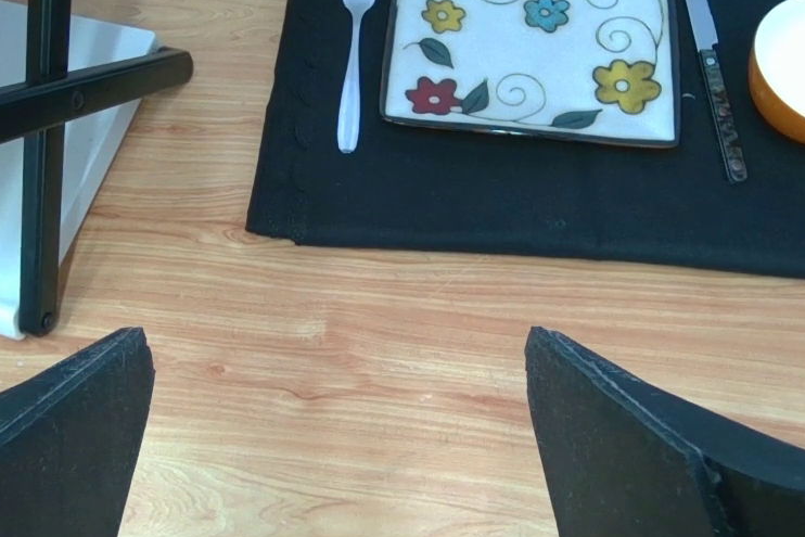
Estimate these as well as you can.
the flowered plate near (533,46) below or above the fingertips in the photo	Above
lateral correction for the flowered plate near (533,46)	Right
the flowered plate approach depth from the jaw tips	383 millimeters
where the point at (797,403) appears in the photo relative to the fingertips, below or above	Below
